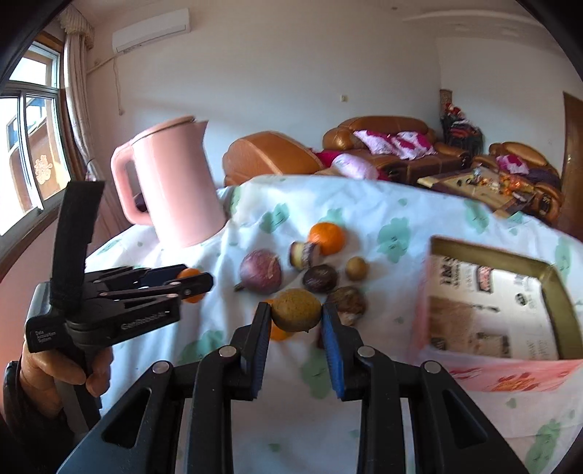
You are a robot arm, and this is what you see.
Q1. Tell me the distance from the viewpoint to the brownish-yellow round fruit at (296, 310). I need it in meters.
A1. About 0.11 meters

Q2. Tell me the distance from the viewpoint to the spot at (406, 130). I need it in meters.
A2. About 2.52 meters

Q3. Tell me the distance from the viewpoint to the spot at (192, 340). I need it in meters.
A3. About 0.20 meters

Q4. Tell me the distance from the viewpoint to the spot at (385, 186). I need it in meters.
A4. About 0.30 meters

